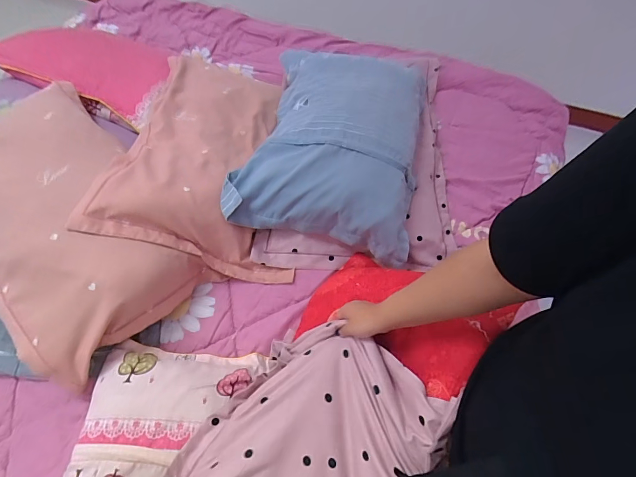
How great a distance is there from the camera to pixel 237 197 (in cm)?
75.7

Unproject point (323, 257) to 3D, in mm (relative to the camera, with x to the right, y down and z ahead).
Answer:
(12, 47, 840)

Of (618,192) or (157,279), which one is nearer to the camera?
(618,192)

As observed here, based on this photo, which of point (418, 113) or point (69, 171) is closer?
point (69, 171)

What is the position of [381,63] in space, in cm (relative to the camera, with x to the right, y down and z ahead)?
(17.1, -47.1, 97.5)

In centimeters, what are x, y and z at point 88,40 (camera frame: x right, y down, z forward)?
(-65.3, -56.2, 101.8)

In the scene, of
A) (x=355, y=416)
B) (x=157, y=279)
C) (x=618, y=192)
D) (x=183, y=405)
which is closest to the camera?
(x=618, y=192)

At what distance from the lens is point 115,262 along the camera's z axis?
68.9 cm

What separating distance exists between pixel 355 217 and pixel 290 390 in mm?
373

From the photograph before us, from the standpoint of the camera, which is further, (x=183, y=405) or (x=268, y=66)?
(x=268, y=66)

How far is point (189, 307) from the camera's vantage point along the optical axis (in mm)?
794

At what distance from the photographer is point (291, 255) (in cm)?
83.6

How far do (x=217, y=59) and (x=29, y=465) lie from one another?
123.4cm

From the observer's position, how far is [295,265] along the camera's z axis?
0.832 m

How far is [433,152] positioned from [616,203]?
23.16 inches

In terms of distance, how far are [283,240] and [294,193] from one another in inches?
4.87

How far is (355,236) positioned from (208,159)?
0.385 m

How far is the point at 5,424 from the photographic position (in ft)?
2.272

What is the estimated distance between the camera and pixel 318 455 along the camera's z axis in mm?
546

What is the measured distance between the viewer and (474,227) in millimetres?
895

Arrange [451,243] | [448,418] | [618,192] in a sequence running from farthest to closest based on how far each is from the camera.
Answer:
[451,243] > [448,418] > [618,192]

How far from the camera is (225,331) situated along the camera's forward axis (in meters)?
0.778

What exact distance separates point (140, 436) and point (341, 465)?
1.121 ft
